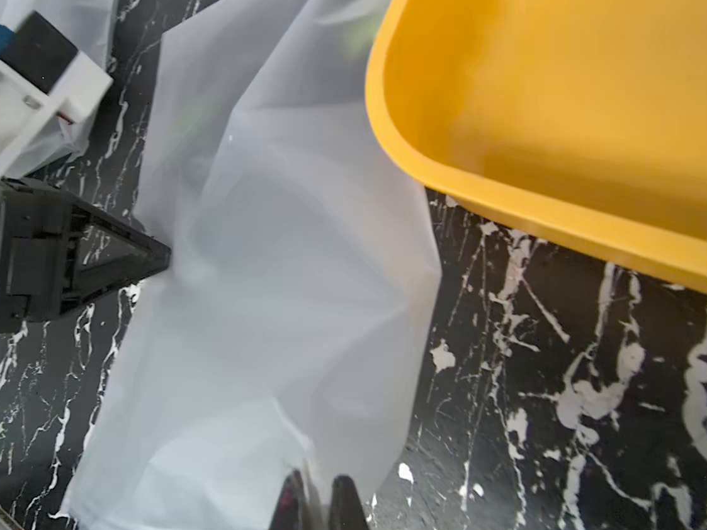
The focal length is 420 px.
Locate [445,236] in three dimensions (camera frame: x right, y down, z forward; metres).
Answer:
(0.045, -0.013, 0.213)

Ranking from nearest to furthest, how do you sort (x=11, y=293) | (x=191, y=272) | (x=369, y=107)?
(x=369, y=107), (x=11, y=293), (x=191, y=272)

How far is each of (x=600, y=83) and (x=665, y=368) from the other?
0.12 metres

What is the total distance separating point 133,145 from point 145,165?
0.03 m

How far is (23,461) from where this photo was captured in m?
0.31

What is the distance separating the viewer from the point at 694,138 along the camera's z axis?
174 mm

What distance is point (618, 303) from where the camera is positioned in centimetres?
17.7

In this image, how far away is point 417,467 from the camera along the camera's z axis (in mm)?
194

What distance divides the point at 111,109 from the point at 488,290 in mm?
366

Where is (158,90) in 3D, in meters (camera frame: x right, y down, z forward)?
(-0.168, -0.139, 0.348)

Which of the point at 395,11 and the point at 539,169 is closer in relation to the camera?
the point at 395,11

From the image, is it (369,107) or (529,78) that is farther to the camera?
(529,78)

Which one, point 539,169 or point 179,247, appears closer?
point 539,169

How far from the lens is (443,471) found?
7.46 inches

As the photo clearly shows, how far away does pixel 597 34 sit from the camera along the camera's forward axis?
0.20 m

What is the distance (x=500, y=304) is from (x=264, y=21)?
25.3 centimetres

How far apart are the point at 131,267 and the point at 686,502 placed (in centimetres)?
28.0

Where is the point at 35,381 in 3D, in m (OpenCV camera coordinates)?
(-0.260, 0.089, 0.330)

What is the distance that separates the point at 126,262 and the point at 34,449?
0.18m

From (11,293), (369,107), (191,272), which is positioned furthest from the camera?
(191,272)

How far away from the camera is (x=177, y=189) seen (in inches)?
12.09

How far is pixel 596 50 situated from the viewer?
198mm

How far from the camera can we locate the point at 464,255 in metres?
0.21
